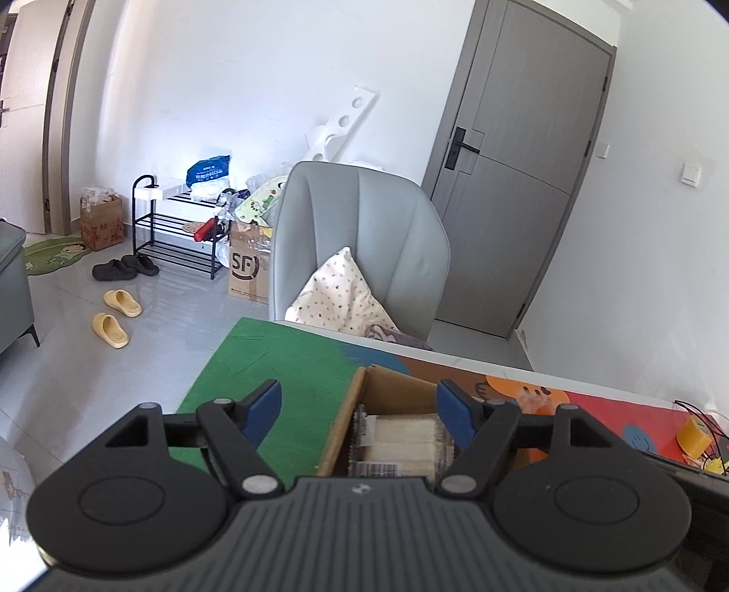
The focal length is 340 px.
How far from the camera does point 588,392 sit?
0.475 m

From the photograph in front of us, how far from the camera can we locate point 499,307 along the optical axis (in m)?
1.999

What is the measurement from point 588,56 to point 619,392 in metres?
1.888

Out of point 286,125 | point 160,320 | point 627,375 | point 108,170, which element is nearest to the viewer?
point 627,375

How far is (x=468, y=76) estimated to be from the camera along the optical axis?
1.381 m

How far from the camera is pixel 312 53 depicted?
4.568 feet

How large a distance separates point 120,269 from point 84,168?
3.240ft

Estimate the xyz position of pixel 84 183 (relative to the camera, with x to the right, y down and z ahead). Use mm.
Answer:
(-2006, -883, 1734)

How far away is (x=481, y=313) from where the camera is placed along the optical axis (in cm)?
203.4

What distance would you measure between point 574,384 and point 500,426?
0.532m

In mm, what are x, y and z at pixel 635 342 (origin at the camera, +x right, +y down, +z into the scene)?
(1058, 143, 982)

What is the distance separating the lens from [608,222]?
1.274 metres

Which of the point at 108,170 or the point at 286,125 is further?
the point at 108,170

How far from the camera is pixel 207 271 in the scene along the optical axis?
73.29 inches

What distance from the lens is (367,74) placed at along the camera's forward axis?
1.430 m

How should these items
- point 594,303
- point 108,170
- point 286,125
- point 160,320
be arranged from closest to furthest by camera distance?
point 594,303 → point 160,320 → point 286,125 → point 108,170

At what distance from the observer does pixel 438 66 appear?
54.12 inches

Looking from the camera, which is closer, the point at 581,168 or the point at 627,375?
the point at 627,375

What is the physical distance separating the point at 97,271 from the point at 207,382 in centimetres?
180.5

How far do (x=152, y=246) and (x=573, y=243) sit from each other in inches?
100.33

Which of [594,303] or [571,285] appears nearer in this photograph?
[594,303]

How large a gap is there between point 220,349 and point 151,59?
2.188m

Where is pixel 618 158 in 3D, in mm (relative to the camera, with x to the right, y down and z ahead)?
(1290, -733, 1212)
